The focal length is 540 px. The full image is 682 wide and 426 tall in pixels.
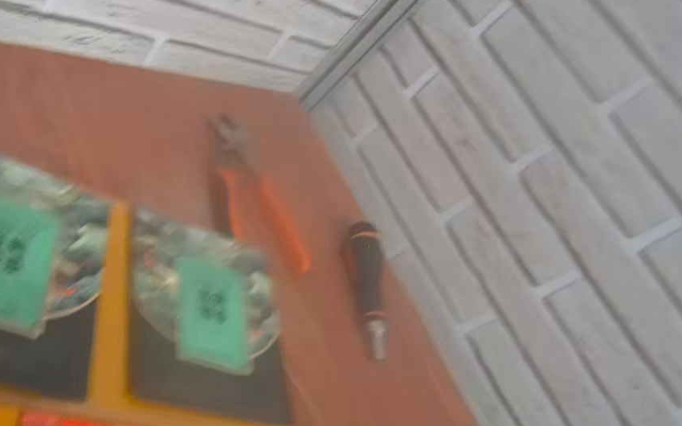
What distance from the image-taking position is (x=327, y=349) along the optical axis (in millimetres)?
535

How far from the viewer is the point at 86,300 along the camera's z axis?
0.189m

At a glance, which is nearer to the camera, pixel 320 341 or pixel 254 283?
pixel 254 283

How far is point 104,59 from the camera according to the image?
1.794 ft

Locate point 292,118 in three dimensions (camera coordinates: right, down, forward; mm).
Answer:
(-68, -115, 731)

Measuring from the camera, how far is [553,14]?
26.74 inches

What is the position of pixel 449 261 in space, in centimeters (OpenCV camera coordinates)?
(11.9, 5.8, 73.7)

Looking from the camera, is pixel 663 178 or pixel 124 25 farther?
pixel 663 178

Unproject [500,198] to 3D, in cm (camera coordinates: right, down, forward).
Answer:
(16.4, -1.3, 70.8)

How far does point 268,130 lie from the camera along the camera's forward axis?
0.671m

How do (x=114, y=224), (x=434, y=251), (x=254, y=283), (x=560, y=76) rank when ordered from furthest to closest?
(x=434, y=251) > (x=560, y=76) > (x=254, y=283) > (x=114, y=224)

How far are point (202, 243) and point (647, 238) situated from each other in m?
0.509

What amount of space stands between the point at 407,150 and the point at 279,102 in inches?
6.78

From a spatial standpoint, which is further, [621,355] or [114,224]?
[621,355]

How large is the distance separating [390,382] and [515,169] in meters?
0.271

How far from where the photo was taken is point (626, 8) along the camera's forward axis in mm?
648

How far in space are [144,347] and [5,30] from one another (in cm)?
39.6

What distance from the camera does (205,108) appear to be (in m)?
0.603

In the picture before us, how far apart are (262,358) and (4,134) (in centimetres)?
28.4

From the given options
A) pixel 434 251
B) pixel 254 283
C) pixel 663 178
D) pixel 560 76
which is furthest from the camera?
pixel 434 251

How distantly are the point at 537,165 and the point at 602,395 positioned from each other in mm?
231

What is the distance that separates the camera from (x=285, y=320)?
0.511 metres

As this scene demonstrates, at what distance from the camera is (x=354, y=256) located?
0.622 m
